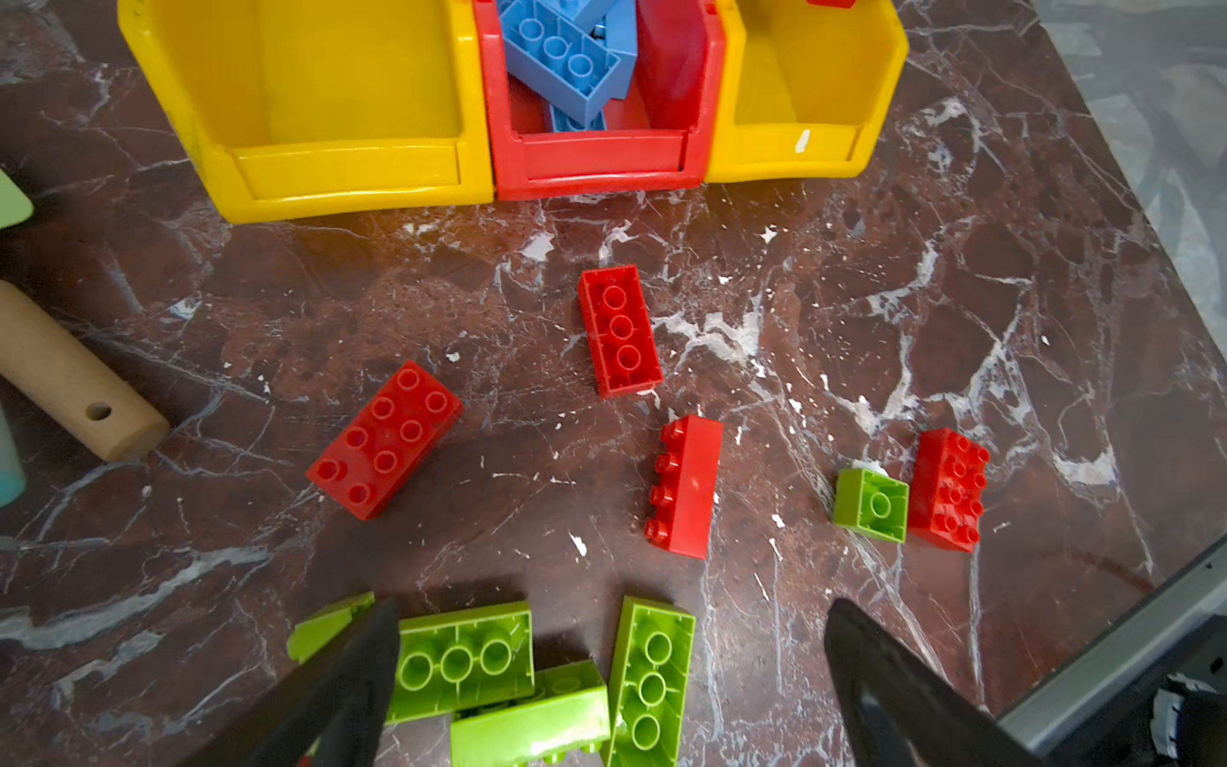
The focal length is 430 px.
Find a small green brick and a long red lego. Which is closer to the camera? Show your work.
Small green brick: at (871, 496), depth ≈ 24.5 cm
Long red lego: at (381, 449), depth ≈ 19.5 cm
Depths: 19.5 < 24.5
Closer to the camera: long red lego
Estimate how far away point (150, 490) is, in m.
0.188
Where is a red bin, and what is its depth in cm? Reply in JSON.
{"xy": [654, 147], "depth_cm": 23.8}
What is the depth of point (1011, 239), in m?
0.352
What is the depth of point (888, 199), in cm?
32.9
